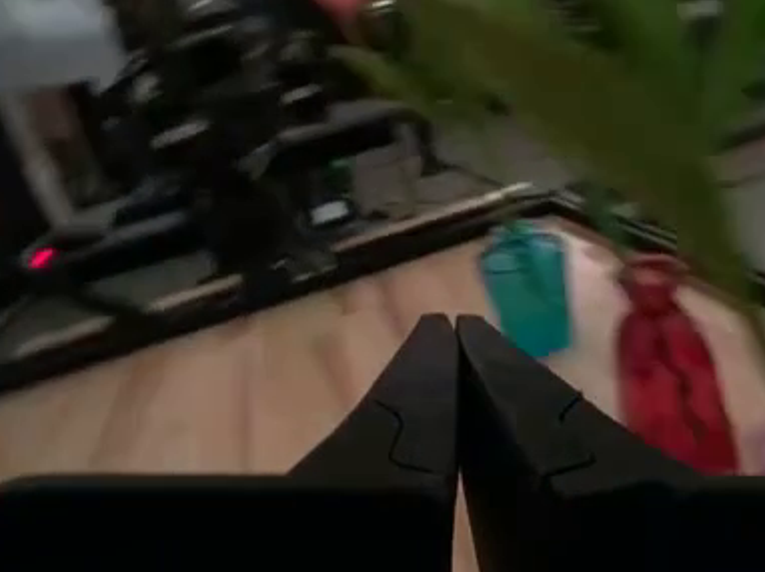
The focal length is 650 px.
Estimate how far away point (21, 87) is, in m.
5.08
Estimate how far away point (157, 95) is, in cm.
58.6
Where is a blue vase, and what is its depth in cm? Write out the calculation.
Position in the image: (523, 257)
Opposite edges: (487, 293), (565, 287)
Size in the image = √((565 − 487)² + (293 − 287)²) = 78 px
Physical size ≈ 5.8 cm
Distance from the camera = focal length × physical size / size in the image = 650 × 5.8 / 78 = 48.3 cm
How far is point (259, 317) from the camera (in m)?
0.74
